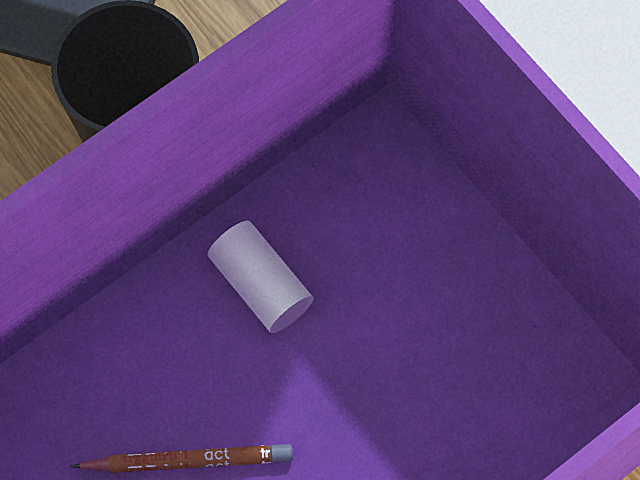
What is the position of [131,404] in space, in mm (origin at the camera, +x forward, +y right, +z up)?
(1021, -100, -87)

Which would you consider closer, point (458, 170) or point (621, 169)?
point (621, 169)

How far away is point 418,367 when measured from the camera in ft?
3.38

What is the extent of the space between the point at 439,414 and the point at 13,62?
31.4cm

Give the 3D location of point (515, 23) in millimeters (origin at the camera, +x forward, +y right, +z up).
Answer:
(2153, 218, 242)

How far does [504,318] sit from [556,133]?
153 millimetres

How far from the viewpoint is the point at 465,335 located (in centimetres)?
103.7

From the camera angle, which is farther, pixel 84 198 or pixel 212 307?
pixel 212 307

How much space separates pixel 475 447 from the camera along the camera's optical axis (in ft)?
3.33

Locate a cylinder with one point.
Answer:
(260, 276)

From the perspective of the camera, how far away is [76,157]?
88.9 centimetres

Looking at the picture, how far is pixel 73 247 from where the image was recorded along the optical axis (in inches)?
37.97

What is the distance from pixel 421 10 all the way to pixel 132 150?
16.6cm

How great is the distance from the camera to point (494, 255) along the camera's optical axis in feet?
3.45

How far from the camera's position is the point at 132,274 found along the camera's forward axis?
3.432 ft

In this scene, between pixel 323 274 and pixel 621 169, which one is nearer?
pixel 621 169

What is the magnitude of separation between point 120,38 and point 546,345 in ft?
0.92

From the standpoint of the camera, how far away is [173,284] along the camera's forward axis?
3.427ft
